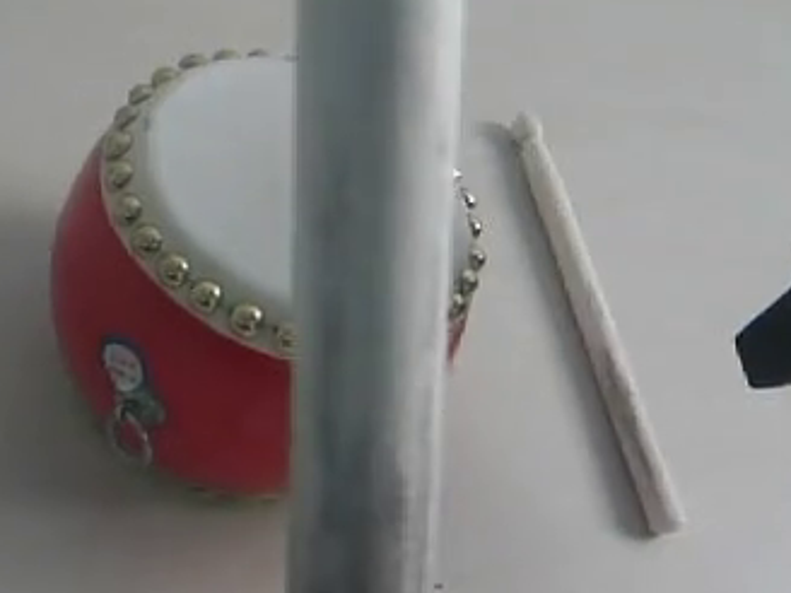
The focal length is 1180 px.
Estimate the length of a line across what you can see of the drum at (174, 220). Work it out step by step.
Physical span ≈ 12.7 cm
Edge pixels: (174, 68), (174, 476)
Span in pixels = 476 − 68 = 408 px
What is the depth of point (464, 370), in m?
0.493
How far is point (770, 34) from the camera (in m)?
0.723
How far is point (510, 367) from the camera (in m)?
0.503
